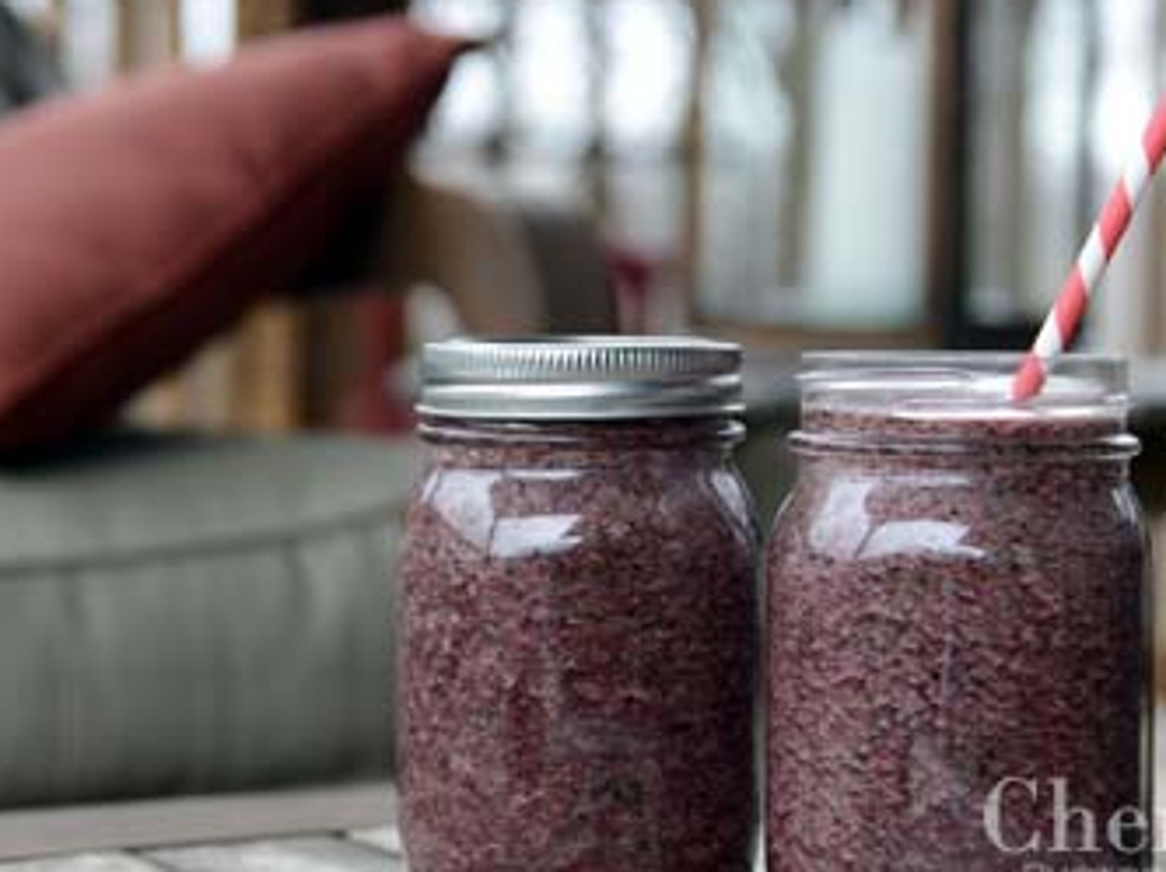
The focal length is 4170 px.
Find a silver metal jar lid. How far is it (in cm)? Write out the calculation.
Position in the image: (579, 379)
Edges: (421, 379), (740, 376)
Size in pixels = √((740 − 421)² + (379 − 376)²) = 319 px
Actual size ≈ 7.1 cm
Distance from the camera = focal length × actual size ÷ size in pixels = 4170 × 7.1 ÷ 319 = 92.8 cm
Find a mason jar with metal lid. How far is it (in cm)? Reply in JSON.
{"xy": [575, 646], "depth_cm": 91.1}
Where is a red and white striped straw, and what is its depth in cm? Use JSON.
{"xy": [1150, 148], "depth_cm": 89.8}
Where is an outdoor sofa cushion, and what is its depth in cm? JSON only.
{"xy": [22, 264], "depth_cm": 156.0}
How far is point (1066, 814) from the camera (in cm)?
87.4
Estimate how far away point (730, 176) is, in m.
2.055
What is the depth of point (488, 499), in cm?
92.5
